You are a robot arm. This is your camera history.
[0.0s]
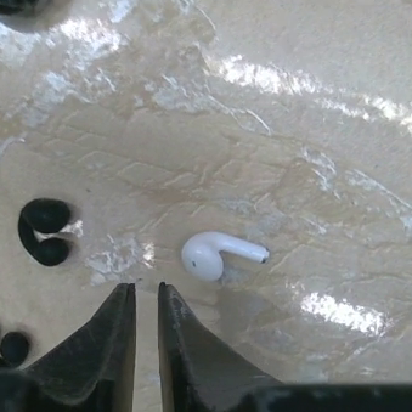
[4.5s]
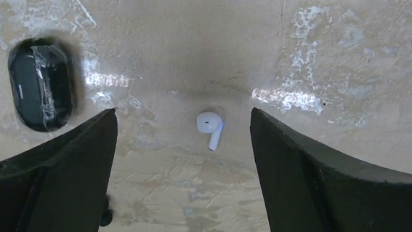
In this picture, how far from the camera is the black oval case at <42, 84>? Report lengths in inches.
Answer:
7.3 inches.
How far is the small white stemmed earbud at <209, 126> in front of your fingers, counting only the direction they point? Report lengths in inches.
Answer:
1.0 inches.
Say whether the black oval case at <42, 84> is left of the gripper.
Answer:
Yes.
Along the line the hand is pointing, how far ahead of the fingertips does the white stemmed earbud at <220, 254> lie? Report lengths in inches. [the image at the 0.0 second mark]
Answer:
1.2 inches.
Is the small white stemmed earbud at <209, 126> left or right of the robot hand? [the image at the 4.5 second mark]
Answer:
Right.
